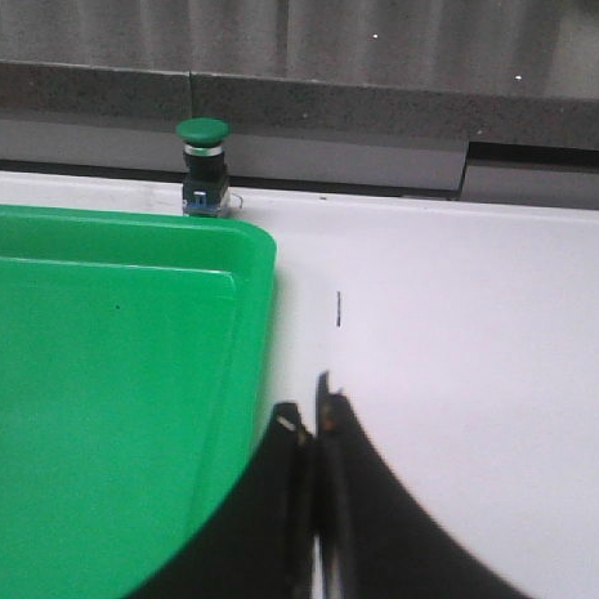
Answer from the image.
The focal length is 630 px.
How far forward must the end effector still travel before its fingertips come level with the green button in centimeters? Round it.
roughly 35 cm

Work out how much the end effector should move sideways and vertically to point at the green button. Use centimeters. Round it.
left by 8 cm and up by 1 cm

